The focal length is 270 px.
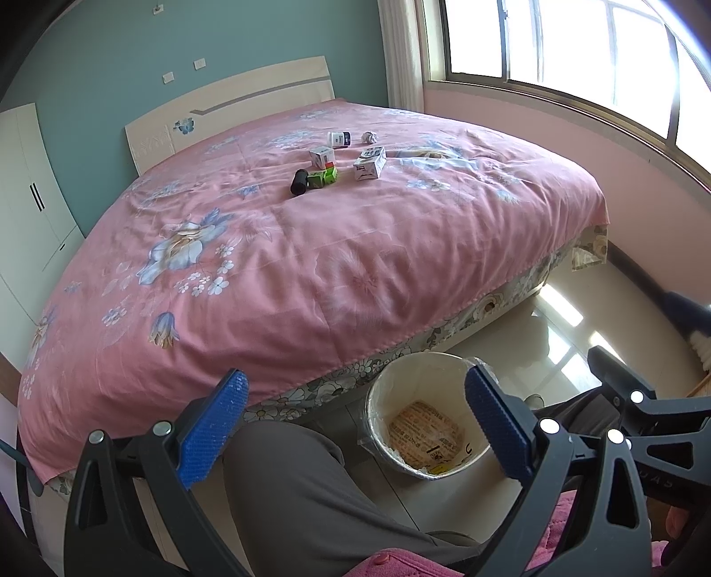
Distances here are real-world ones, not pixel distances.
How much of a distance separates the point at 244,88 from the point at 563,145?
228.1 cm

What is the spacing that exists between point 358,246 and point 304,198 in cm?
20.5

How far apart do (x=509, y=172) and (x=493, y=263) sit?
0.28 meters

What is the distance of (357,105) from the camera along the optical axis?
1.56 meters

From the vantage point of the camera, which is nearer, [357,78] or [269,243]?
[269,243]

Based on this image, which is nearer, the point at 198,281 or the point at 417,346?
the point at 198,281

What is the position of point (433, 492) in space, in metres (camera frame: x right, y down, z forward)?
(0.192, 0.510, 0.548)

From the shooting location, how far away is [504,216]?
426 mm

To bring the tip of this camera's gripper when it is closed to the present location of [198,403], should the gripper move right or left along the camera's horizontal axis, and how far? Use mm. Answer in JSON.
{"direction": "left", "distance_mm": 57}

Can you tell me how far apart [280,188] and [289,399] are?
44.7 cm

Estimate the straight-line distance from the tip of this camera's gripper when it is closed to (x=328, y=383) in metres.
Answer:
0.35

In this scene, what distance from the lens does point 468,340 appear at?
855 millimetres

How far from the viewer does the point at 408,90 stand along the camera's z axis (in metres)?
1.77

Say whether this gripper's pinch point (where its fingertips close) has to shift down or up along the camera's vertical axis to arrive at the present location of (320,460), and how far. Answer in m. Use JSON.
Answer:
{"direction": "down", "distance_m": 0.162}

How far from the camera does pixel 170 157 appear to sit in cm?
156.4

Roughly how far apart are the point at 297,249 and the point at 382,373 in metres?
0.28

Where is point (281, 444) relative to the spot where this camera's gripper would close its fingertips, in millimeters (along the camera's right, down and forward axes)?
(-91, 142, 149)

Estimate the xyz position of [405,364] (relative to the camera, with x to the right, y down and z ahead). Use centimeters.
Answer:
(9.5, 14.0, 53.4)

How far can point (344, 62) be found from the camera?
1751 millimetres

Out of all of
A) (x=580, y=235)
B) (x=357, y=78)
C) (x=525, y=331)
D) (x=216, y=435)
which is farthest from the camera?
(x=357, y=78)

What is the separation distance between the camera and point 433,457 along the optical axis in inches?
23.75

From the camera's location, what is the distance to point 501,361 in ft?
2.56

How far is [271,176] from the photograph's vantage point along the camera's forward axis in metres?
0.63

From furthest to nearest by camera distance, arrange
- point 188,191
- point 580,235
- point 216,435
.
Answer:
point 188,191 → point 580,235 → point 216,435

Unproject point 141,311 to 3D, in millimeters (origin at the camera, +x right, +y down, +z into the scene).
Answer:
(-333, 25, 318)

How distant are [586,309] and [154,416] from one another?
138.7 cm

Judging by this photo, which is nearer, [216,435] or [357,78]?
[216,435]
